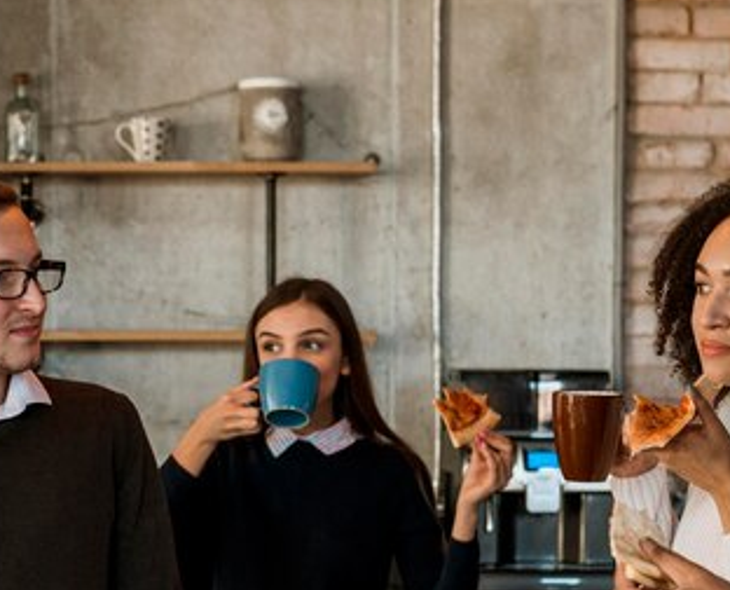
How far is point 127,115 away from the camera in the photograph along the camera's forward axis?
594 cm

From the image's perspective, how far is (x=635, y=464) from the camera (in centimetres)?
222

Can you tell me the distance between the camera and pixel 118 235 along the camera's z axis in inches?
234

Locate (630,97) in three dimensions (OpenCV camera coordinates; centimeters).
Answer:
(75, -56, 592)

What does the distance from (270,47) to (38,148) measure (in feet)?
2.32

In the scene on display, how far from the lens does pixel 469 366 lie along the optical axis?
5928mm

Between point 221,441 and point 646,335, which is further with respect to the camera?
point 646,335

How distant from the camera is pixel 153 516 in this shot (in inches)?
90.7

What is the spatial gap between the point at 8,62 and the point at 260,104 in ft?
2.52

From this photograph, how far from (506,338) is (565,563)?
0.81m

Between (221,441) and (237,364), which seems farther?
(237,364)

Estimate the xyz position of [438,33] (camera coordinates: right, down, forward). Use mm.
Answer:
(209, -733, 5922)

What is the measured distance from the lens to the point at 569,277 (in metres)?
5.90

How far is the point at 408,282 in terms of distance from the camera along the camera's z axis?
5922mm

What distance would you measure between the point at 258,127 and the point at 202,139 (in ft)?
0.93

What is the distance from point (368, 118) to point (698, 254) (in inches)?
144

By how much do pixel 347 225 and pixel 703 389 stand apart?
3597 mm

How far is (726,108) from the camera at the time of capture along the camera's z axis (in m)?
5.89

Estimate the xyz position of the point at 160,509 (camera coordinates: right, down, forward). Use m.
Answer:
(-0.23, 0.24, 2.32)

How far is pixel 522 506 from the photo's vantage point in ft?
17.6

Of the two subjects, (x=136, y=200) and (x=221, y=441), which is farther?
(x=136, y=200)
